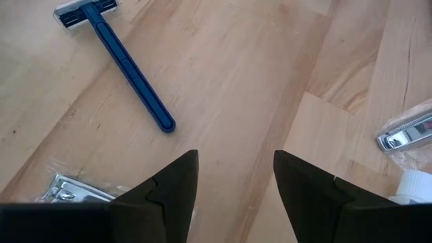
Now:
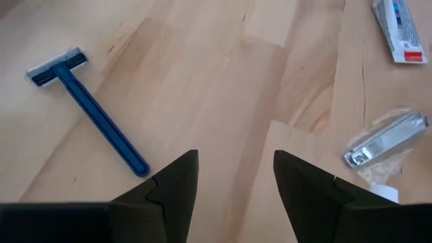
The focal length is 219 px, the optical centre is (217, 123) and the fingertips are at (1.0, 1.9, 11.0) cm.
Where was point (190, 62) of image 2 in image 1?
[225, 20]
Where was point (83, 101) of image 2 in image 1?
[112, 46]
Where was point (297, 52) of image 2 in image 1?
[339, 24]
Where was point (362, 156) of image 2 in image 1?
[397, 140]
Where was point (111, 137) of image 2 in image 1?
[138, 87]
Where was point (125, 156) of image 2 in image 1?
[152, 108]
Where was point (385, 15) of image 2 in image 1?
out of view
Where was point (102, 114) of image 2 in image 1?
[130, 62]
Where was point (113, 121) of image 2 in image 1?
[141, 71]
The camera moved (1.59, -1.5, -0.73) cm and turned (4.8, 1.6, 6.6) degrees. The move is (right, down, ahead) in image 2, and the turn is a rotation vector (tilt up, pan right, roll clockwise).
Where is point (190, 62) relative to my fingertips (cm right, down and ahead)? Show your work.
In image 1: (225, 20)
Lens distortion: small
With the camera's turn undone = (225, 20) rotated by (-4.8, -1.6, -6.6) degrees = (208, 42)
Disparity in y = 42 - 62 = -20 px
Pixels from centre = 42 - 123 = -81 px
Depth = (focal length * move down - pixels from centre * move ahead) / disparity = (219 * (-1.5) - (-81) * (-0.73)) / (-20) = (-328.5 - 59.13) / (-20) = -387.63 / (-20) = 19.4 cm
Right of the camera = (x - centre x) * depth / focal length = (190 - 217) * 19.4 / 219 = -2.4 cm
Down from the camera = (y - centre y) * depth / focal length = (62 - 123) * 19.4 / 219 = -5.4 cm
From the fingertips = (right, down, depth) - fingertips = (-2.4, -5.4, 19.4) - (1.0, 1.9, 11.0) = (-3.4, -7.3, 8.4) cm
Would the fingertips close on that exact spot? no
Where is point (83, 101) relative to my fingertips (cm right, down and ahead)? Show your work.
In image 1: (112, 46)
Lens distortion: small
With the camera's turn undone = (112, 46) rotated by (-4.8, -1.6, -6.6) degrees = (100, 78)
Disparity in y = 78 - 101 = -23 px
Pixels from centre = 78 - 123 = -45 px
Depth = (focal length * move down - pixels from centre * move ahead) / disparity = (219 * (-1.5) - (-45) * (-0.73)) / (-23) = (-328.5 - 32.85) / (-23) = -361.35 / (-23) = 15.7 cm
Right of the camera = (x - centre x) * depth / focal length = (83 - 217) * 15.7 / 219 = -9.6 cm
Down from the camera = (y - centre y) * depth / focal length = (101 - 123) * 15.7 / 219 = -1.6 cm
From the fingertips = (right, down, depth) - fingertips = (-9.6, -1.6, 15.7) - (1.0, 1.9, 11.0) = (-10.6, -3.5, 4.7) cm
Would the fingertips close on that exact spot? no
